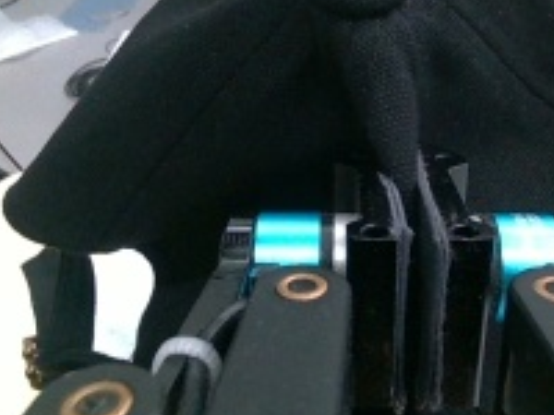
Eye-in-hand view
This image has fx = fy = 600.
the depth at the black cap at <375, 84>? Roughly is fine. Approximately 0.08 metres.
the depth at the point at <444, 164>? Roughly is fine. Approximately 0.10 metres.
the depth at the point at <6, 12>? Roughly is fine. Approximately 2.18 metres.
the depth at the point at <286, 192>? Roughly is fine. Approximately 0.11 metres.
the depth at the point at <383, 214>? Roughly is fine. Approximately 0.08 metres.
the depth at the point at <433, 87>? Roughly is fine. Approximately 0.09 metres.
